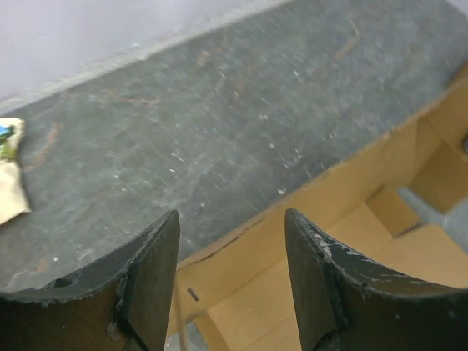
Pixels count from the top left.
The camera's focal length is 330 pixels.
1. Work out how far left or right the box located at (234, 283) is from the claw. Answer in m.
0.004 right
2. From where this photo was taken, how far away is the box located at (234, 283)? Answer in m.
0.368
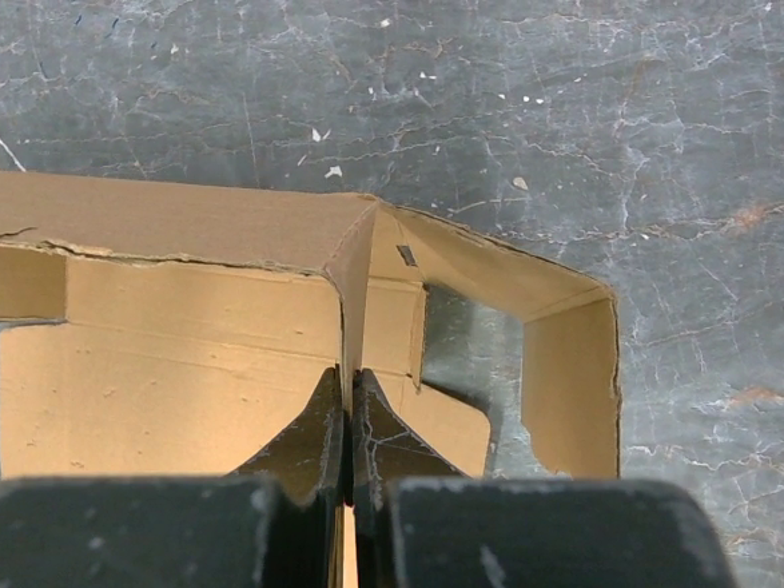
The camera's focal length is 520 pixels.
3. Work out how far left or right the box located at (183, 313) is from the claw. Answer in m.
0.116 left
4. From where this photo was taken, how far away is the box located at (183, 313)? Answer in m.
0.355
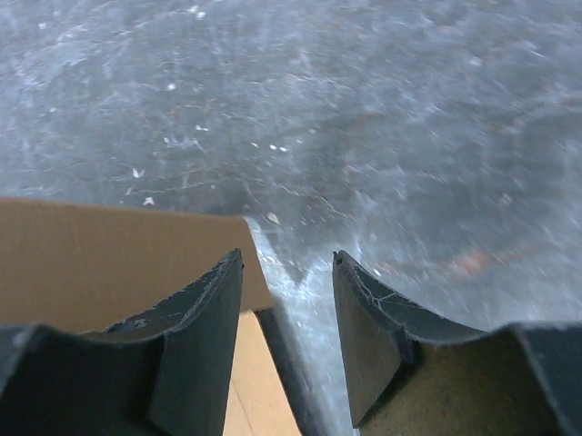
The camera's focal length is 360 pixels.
5. Work out how far left or right the box located at (84, 267) is from the claw. Answer in m.
0.078 left
6. From where this photo was taken, how far away is the box located at (84, 267)? Answer in m.
0.136
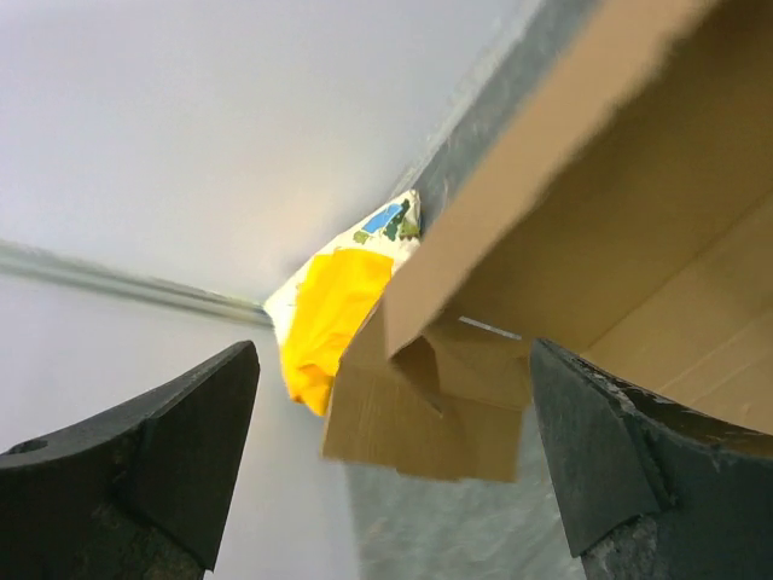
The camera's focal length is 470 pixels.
7. Work out how far left or right the box located at (608, 235) is from the claw. Answer in m.
0.125 right
8. From where this photo was taken, how far away is the box located at (608, 235)? Answer in m.
0.267
